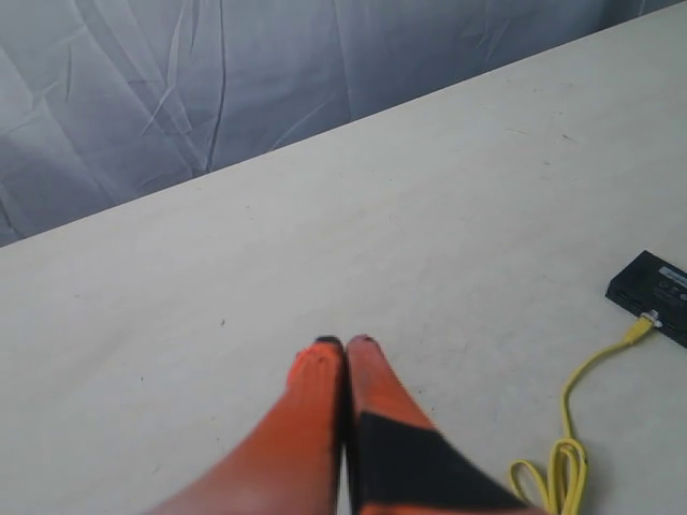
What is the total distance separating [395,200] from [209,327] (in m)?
0.251

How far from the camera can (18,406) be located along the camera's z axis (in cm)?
47.5

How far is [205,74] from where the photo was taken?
2.436 feet

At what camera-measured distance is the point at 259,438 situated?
0.075m

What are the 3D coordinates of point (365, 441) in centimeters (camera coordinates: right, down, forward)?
(0.3, 3.0, 7.7)

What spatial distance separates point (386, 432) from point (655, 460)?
15.87 inches

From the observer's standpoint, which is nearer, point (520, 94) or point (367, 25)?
point (520, 94)

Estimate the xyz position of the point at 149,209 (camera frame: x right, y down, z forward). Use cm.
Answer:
(-23.4, -2.9, 64.8)

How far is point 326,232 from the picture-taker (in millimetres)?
588

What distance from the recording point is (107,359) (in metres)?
0.500

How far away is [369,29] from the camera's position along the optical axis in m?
0.803

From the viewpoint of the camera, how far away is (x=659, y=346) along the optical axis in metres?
0.449

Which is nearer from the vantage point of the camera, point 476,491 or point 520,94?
point 476,491

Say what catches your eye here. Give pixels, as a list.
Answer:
- cable (567, 406)

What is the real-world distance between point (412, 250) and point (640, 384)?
23.2 cm

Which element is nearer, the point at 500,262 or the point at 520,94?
the point at 500,262

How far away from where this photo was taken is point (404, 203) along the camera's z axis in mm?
608

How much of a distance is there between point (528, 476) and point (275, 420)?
372 millimetres
